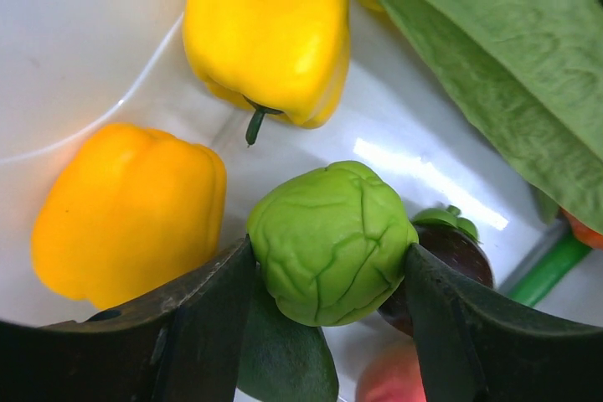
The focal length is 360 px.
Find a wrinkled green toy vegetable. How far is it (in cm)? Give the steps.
Position in the image: (332, 239)
Endpoints: (263, 279), (404, 210)
Size in the image = √((404 − 263)² + (279 − 210)²) = 157 px
True size ≈ 5.9 cm
Distance from the camera = focal length × true size / size in the image = 360 × 5.9 / 157 = 13.5 cm
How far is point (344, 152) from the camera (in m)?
0.212
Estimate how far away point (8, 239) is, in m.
0.149
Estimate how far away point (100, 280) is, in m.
0.149
